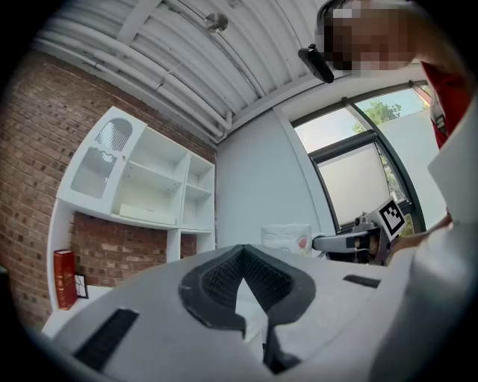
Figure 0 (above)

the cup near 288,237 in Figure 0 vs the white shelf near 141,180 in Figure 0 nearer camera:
the cup
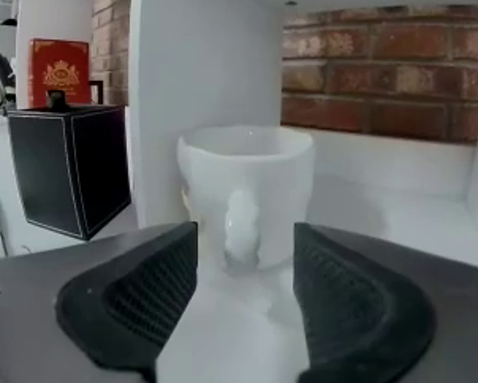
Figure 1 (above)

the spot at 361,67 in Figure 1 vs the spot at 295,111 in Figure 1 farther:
the spot at 295,111 in Figure 1
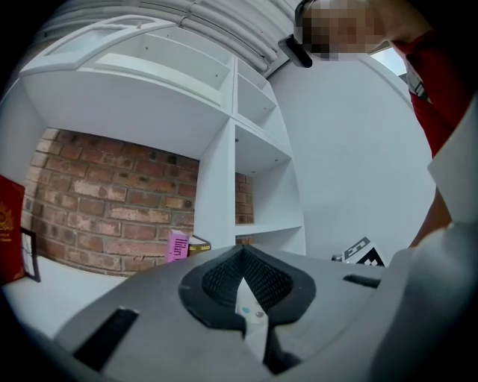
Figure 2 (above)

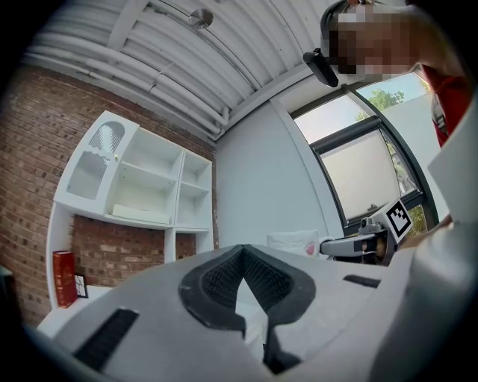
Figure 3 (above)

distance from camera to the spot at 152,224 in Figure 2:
13.3 inches
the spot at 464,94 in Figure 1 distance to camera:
9.6 inches
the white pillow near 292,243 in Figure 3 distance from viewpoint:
6.2 inches
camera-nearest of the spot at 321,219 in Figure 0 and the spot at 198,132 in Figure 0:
the spot at 321,219 in Figure 0
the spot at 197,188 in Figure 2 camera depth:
14.4 inches
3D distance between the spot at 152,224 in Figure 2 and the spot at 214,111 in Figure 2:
16.2 inches
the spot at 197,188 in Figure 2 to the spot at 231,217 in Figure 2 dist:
8.9 inches
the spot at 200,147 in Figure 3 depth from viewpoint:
59.8 inches
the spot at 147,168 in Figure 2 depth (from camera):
14.1 inches
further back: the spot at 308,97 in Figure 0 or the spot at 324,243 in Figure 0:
the spot at 308,97 in Figure 0
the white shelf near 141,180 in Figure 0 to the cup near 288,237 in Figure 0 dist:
37.3 inches
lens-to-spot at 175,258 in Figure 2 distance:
6.3 inches
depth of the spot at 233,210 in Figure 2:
7.6 inches
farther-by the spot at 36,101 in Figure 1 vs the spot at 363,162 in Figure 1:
9.3 inches
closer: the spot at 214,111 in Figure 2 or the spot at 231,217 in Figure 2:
the spot at 231,217 in Figure 2
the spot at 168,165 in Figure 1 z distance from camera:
7.4 inches
